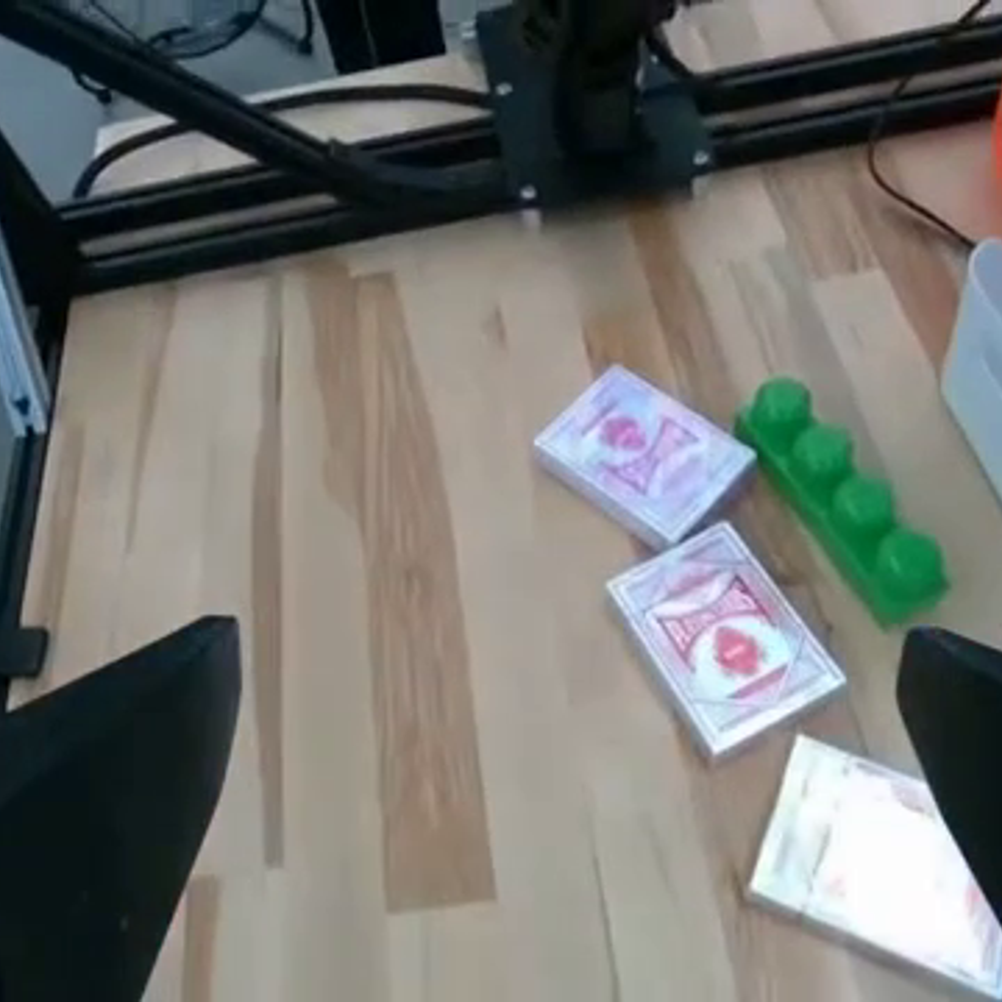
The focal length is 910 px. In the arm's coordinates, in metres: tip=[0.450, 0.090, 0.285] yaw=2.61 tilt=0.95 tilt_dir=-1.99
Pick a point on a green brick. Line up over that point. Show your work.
Green brick: pixel (847, 502)
Going straight down, the gripper lands at: (626, 964)
Gap right in the image ≈ 0.112 m
Gap up in the image ≈ 0.179 m
Image right, in the arm's axes = (cos(yaw), sin(yaw)) = (cos(2.61), sin(2.61)) = (-0.862, 0.507)
Image up, in the arm's axes = (-sin(yaw), cos(yaw)) = (-0.507, -0.862)
Move = gap right · image right + gap up · image up = 0.112 · (-0.862, 0.507) + 0.179 · (-0.507, -0.862) = (-0.187, -0.098) m
Target = tip + move = (0.450, 0.090) + (-0.187, -0.098) = (0.263, -0.008) m
Length of the move = √((-0.187)² + (-0.098)²) = 0.211 m
Lined up already (within 0.02 m)? 0.211 ≥ 0.02, so no
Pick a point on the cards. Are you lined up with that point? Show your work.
Cards: pixel (725, 641)
Going straight down, the gripper lands at: (626, 964)
Gap right in the image ≈ 0.052 m
Gap up in the image ≈ 0.123 m
Image right, in the arm's axes = (cos(yaw), sin(yaw)) = (cos(2.61), sin(2.61)) = (-0.862, 0.507)
Image up, in the arm's axes = (-sin(yaw), cos(yaw)) = (-0.507, -0.862)
Move = gap right · image right + gap up · image up = 0.052 · (-0.862, 0.507) + 0.123 · (-0.507, -0.862) = (-0.107, -0.080) m
Target = tip + move = (0.450, 0.090) + (-0.107, -0.080) = (0.343, 0.010) m
Length of the move = √((-0.107)² + (-0.080)²) = 0.134 m
Lined up (within 0.02 m)? 0.134 ≥ 0.02, so no
